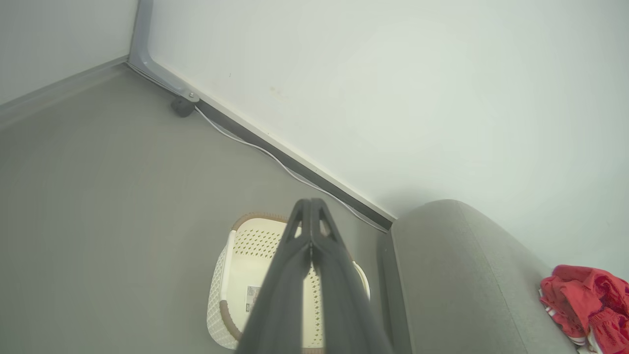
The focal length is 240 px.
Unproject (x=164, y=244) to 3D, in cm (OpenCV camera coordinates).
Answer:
(-32.4, 11.8, 49.6)

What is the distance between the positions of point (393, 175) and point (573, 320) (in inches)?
23.12

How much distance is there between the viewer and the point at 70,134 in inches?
19.98

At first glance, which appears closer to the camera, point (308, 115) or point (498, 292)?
point (498, 292)

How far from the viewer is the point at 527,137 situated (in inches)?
28.07

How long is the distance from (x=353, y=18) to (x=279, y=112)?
0.337 m

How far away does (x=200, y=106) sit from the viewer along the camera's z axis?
0.778m

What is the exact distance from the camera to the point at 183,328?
0.425 metres

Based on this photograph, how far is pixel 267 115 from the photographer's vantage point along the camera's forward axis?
2.592 ft

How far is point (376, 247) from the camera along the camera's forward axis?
36.66 inches

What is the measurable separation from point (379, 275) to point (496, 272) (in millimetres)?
374

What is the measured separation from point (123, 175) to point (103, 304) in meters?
0.285

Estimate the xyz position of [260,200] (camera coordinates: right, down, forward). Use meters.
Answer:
(-0.174, 0.036, 0.729)

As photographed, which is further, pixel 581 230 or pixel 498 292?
pixel 581 230

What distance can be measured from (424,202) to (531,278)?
0.425 meters

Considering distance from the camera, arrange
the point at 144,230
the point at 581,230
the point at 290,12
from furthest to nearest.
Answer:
1. the point at 581,230
2. the point at 290,12
3. the point at 144,230

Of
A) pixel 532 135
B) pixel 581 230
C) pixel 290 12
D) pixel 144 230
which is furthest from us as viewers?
pixel 581 230

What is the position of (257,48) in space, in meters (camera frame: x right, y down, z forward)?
(-0.166, -0.394, 0.655)

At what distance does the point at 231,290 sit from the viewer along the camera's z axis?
506 millimetres

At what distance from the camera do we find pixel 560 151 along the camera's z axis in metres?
0.722

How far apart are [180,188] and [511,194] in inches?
43.21

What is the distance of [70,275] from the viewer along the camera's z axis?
0.374 metres

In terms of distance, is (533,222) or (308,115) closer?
(308,115)
